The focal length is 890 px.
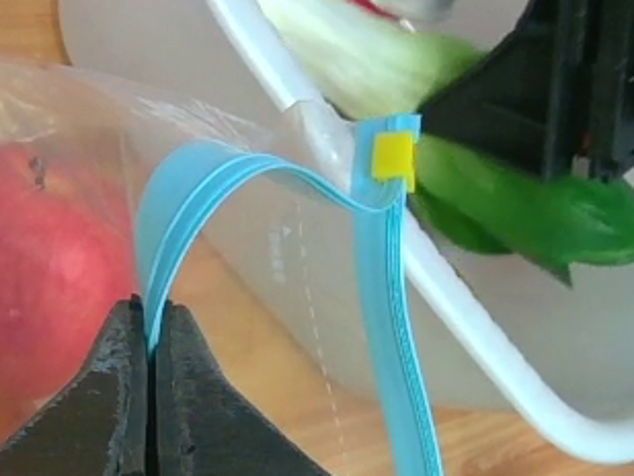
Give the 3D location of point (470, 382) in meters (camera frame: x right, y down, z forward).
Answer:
(0.057, 0.056, 0.357)

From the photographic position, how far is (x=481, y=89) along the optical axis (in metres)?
0.395

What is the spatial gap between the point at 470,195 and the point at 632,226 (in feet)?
0.223

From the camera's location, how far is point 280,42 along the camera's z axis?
0.957ft

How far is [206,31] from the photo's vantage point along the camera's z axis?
0.305 meters

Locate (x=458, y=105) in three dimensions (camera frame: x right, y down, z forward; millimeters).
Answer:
(60, -59, 406)

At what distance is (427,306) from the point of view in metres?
0.328

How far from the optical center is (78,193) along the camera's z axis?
0.792 ft

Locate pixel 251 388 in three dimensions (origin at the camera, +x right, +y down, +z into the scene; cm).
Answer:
(-3.5, 7.5, 44.6)

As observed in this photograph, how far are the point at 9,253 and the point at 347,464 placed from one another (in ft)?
0.968

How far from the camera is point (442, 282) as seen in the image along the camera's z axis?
1.065ft

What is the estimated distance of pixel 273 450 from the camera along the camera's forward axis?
89 mm

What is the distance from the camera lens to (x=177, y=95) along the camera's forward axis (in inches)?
13.36

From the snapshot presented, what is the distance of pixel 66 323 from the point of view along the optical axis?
9.10 inches
